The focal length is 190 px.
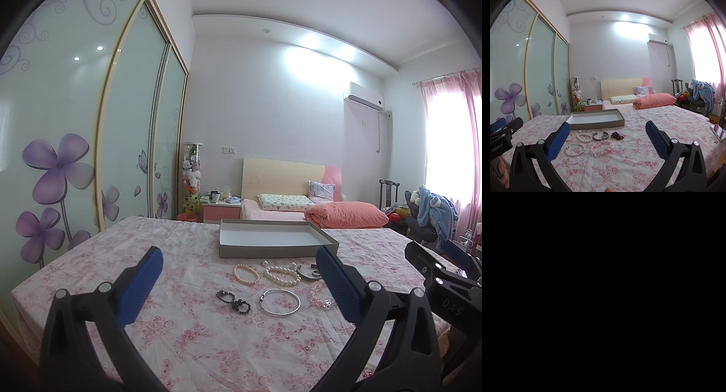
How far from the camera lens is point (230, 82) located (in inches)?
89.40

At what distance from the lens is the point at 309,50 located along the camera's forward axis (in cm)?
219.5

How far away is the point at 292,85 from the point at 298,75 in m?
0.238

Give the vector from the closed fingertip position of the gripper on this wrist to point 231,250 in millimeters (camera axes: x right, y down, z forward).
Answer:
(-22, 91, 289)

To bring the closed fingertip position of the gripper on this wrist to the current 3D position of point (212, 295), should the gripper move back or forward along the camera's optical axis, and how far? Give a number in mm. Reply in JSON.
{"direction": "forward", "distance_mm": 155}

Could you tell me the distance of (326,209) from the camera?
4.696 feet

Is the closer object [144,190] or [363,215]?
[363,215]

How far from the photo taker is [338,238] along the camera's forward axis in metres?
0.566

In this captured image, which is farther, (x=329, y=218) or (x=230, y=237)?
(x=329, y=218)

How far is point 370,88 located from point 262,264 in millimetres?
3719

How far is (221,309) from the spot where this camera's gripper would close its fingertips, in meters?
0.191

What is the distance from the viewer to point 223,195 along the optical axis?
7.750ft

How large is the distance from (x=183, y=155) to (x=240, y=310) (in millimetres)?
2228

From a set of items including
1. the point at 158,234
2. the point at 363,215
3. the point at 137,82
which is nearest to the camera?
the point at 158,234

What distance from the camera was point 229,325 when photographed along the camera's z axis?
21.9 centimetres

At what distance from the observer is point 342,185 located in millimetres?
2602

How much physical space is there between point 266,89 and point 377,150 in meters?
2.185

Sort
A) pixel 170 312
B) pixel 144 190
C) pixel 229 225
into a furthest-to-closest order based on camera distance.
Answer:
pixel 144 190 > pixel 229 225 > pixel 170 312

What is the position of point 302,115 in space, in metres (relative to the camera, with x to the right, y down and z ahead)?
(0.894, -1.173, 2.399)

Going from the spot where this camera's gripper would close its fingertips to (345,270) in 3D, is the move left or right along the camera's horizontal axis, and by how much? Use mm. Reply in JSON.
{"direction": "right", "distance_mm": 53}

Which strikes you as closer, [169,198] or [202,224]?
[202,224]

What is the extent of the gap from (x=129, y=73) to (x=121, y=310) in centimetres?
144.7

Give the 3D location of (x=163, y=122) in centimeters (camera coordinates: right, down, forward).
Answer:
(-81.6, -78.9, 174.4)

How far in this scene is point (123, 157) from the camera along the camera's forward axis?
1.096m

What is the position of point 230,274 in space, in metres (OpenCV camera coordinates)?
(-0.021, 0.160, 0.356)

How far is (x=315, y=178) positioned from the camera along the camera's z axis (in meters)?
2.469

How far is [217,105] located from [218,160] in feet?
2.551
